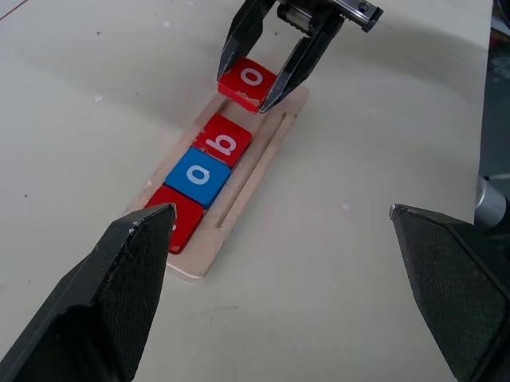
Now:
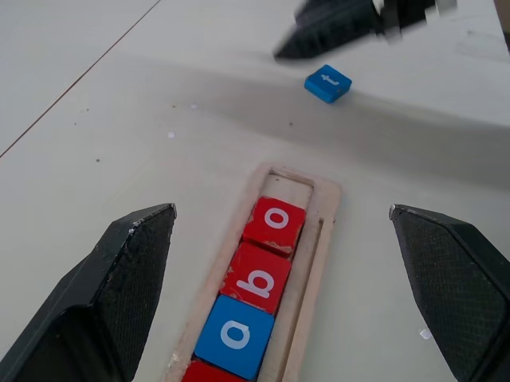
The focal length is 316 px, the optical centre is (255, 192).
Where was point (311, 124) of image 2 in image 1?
[295, 38]
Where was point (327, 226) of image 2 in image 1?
[289, 118]
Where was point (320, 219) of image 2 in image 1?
[284, 112]
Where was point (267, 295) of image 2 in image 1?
[228, 153]
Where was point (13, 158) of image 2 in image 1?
[24, 14]
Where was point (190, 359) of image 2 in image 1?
[160, 186]
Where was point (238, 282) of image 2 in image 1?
[207, 141]
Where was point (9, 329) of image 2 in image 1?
[21, 141]
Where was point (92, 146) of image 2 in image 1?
[97, 18]
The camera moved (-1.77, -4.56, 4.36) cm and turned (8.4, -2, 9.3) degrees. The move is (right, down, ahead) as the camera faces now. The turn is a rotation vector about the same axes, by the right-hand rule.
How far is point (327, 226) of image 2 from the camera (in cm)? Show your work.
Same point in image 1: (289, 118)
Lens distortion: small
Corrected for the turn = (289, 118) rotated by (-8.4, 2, -9.3) degrees = (291, 160)
Shift in y = 160 - 226 = -66 px
Pixels from centre = 160 - 192 = -32 px
Depth = (focal length * move down - pixels from centre * move ahead) / shift = (316 * (-4.56) - (-32) * 4.36) / (-66) = (-1440.96 - (-139.52)) / (-66) = -1301.44 / (-66) = 19.7 cm
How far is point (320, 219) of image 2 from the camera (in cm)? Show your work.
Same point in image 1: (284, 112)
Lens distortion: small
Corrected for the turn = (284, 112) rotated by (-8.4, 2, -9.3) degrees = (285, 155)
Shift in y = 155 - 219 = -64 px
Pixels from centre = 155 - 192 = -37 px
Depth = (focal length * move down - pixels from centre * move ahead) / shift = (316 * (-4.56) - (-37) * 4.36) / (-64) = (-1440.96 - (-161.32)) / (-64) = -1279.64 / (-64) = 20.0 cm
